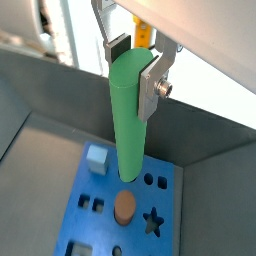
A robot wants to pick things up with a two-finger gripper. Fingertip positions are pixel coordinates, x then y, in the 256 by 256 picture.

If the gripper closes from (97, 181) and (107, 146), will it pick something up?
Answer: Yes

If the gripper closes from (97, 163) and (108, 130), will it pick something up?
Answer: No

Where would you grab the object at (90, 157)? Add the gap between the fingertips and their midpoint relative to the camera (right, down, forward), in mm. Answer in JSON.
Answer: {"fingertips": [[92, 182], [106, 144]], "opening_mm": 77, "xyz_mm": [-59, 60, 362]}

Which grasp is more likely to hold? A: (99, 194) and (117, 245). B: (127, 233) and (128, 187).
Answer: B

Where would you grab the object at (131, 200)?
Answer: [[109, 203], [138, 215]]

